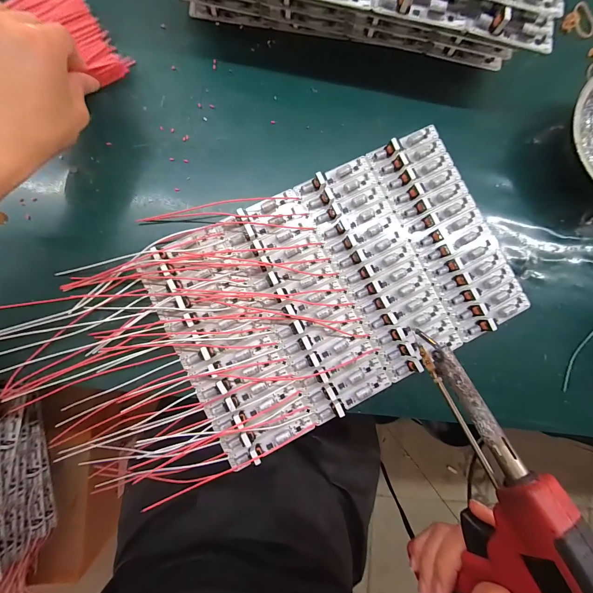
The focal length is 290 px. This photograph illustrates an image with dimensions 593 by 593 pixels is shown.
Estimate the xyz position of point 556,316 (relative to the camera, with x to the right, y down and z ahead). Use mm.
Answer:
(240, 18, 268)

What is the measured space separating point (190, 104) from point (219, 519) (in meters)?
0.406

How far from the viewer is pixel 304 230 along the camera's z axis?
0.846ft

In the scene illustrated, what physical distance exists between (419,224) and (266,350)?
6.93 inches

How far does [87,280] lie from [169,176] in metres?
0.110

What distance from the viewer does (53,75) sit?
0.191 metres

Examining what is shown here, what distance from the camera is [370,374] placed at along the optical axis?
9.87 inches

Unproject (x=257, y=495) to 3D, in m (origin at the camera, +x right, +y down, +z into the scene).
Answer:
(-0.044, 0.223, 0.326)

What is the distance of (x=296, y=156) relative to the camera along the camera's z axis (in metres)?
0.268

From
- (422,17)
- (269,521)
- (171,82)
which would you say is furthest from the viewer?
(269,521)

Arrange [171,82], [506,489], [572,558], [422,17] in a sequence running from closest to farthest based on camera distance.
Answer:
[572,558], [506,489], [422,17], [171,82]

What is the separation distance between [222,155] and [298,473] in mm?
362

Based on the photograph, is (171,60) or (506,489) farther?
(171,60)

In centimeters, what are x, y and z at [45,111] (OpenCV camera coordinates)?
(-16.7, -12.3, 19.3)

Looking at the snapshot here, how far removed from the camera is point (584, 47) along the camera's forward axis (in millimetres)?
301

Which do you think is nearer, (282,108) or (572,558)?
(572,558)

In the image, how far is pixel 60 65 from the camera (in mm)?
194

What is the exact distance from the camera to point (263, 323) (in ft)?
0.813

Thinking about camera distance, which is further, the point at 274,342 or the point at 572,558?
the point at 274,342

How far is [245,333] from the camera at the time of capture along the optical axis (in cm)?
24.5

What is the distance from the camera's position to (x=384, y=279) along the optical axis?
25.9 cm

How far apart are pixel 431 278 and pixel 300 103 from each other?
0.202 m

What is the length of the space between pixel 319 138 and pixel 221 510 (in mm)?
388
